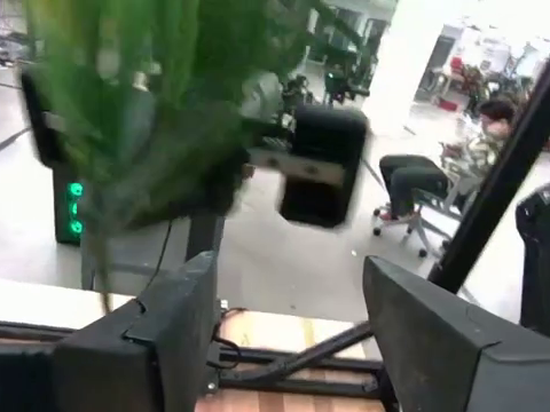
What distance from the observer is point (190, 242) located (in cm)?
58.0

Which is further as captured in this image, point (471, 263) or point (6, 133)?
point (6, 133)

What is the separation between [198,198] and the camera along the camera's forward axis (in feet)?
0.592

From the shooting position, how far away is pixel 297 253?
8.452ft

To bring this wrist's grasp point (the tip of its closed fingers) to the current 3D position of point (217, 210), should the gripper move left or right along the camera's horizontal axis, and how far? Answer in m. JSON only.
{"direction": "left", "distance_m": 0.036}

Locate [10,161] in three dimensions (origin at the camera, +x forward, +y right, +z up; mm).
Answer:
(2672, -1965, 328)

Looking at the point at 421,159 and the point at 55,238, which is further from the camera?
the point at 421,159

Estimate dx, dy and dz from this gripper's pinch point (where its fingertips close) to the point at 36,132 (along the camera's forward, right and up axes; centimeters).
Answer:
(9.7, -14.3, 6.2)

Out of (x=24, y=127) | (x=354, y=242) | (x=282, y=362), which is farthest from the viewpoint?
(x=24, y=127)

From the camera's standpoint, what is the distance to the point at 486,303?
2.687m

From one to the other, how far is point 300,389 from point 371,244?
7.878ft

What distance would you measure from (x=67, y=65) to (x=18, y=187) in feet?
9.336

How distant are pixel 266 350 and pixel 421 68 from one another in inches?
185.01

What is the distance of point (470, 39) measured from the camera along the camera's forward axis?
4765 mm

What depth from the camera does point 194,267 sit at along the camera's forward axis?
9.3cm

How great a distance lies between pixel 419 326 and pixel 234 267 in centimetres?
226.2

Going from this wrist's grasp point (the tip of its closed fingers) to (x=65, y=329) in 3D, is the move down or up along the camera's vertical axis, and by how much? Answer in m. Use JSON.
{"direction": "down", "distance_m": 0.192}

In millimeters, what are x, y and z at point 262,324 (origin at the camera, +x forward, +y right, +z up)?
(753, -25, -242)

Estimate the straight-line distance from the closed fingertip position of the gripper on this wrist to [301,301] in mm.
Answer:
2132

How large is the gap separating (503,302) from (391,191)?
1.148m

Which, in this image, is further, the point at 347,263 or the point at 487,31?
the point at 487,31

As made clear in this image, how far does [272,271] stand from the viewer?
2335 millimetres

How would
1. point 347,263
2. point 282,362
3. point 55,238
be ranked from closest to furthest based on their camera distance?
1. point 282,362
2. point 55,238
3. point 347,263

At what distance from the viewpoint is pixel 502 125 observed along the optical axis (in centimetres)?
251.7

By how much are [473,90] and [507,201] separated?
5305mm

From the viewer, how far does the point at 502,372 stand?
0.055 meters

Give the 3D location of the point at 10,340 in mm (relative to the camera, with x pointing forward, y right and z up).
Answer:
(575, -425, -217)
